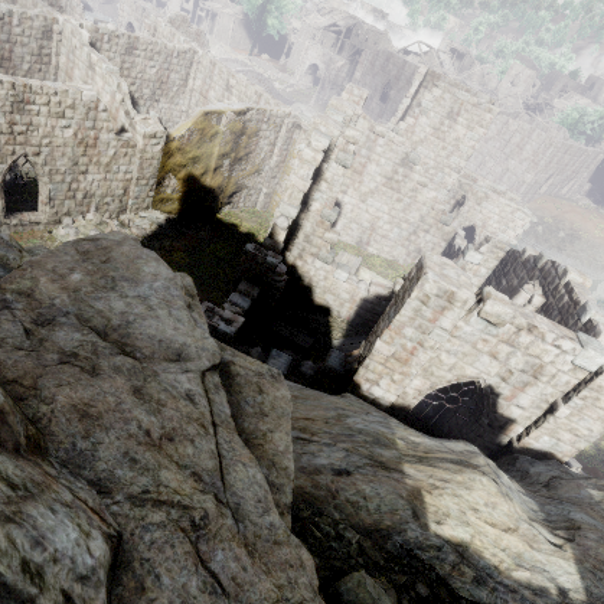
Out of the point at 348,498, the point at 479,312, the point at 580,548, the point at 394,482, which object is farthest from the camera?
the point at 479,312

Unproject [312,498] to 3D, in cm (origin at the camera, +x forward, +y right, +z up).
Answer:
(541, 11, -238)

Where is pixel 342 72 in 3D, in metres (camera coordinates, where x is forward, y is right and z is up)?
(73.85, 5.66, 34.16)

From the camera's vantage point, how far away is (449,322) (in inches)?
439

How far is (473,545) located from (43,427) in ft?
17.6

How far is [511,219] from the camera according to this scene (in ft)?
111

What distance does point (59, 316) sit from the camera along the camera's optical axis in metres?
4.12

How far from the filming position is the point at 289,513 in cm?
375

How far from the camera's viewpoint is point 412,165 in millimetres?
28596

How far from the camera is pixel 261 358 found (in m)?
13.5

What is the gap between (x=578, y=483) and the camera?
919 cm

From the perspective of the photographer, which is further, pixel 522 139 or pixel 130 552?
pixel 522 139

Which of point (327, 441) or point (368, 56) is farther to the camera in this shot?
point (368, 56)

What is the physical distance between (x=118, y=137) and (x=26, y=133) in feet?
13.3

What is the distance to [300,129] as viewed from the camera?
29145mm

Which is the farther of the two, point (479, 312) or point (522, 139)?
point (522, 139)

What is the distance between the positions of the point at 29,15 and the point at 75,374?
2895 centimetres

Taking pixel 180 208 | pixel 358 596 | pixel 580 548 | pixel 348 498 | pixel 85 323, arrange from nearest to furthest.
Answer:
pixel 358 596, pixel 85 323, pixel 348 498, pixel 580 548, pixel 180 208

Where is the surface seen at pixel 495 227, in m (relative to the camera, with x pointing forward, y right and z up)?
(34.33, 13.40, 5.09)

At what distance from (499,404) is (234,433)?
407 inches

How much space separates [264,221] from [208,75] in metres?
11.3

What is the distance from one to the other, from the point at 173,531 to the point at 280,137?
93.9 ft

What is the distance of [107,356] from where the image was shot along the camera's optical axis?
379 cm
